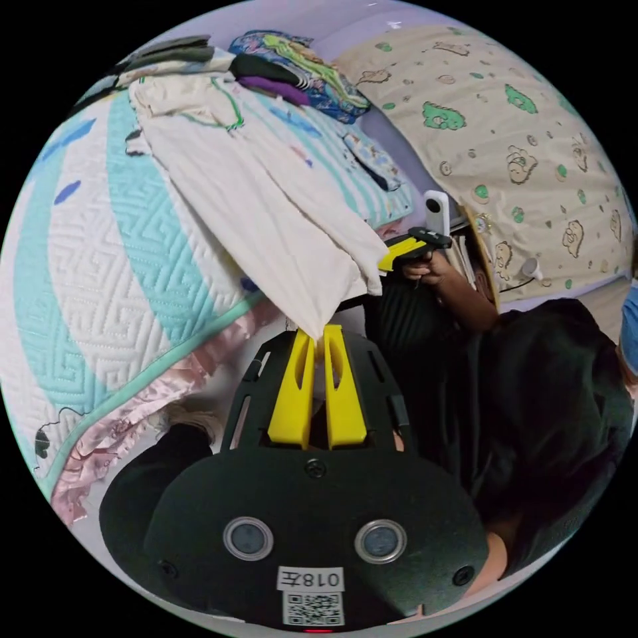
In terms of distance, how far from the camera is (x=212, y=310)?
0.227m

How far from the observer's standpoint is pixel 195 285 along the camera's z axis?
19.9cm

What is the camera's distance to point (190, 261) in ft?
0.620

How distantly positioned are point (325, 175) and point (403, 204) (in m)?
0.949

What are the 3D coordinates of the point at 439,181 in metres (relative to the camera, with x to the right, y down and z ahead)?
(0.863, -1.059, 0.963)

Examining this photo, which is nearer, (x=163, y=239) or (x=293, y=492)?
(x=293, y=492)

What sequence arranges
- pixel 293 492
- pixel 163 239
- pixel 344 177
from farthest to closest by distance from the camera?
pixel 344 177 → pixel 163 239 → pixel 293 492

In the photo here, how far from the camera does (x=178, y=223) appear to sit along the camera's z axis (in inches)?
6.53

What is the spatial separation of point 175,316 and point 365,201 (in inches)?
27.19

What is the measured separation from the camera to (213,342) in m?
0.242

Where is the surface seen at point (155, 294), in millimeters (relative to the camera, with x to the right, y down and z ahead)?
(-185, -34, 156)

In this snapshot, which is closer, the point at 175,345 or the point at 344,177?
the point at 175,345

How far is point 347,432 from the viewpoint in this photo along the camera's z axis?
6.3 centimetres

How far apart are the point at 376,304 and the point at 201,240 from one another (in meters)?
0.475

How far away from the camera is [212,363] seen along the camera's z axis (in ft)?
0.816

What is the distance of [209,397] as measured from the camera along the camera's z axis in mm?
638

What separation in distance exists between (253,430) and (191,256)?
0.223m

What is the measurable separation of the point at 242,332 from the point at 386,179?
1.032 metres

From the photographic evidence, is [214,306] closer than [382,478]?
No

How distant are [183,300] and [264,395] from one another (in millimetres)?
191

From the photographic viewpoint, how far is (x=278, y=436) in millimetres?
62

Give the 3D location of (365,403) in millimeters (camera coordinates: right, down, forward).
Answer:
(18, 33, 73)

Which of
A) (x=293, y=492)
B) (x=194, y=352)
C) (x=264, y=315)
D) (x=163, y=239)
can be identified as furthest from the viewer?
(x=264, y=315)
